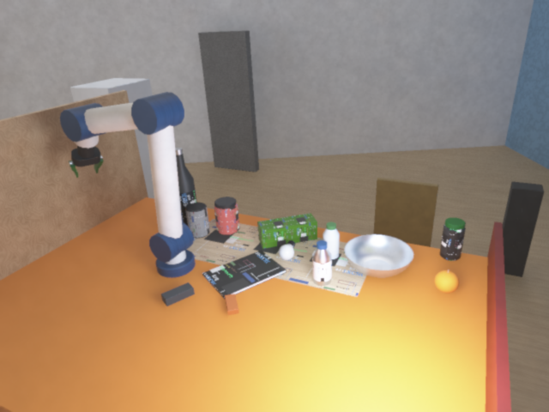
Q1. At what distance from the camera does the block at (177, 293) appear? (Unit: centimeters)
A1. 111 centimeters.

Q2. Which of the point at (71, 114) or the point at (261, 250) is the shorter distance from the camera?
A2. The point at (71, 114).

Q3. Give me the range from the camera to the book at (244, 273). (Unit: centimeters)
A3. 121 centimeters.

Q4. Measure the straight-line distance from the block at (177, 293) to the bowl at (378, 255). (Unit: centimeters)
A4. 62 centimeters.

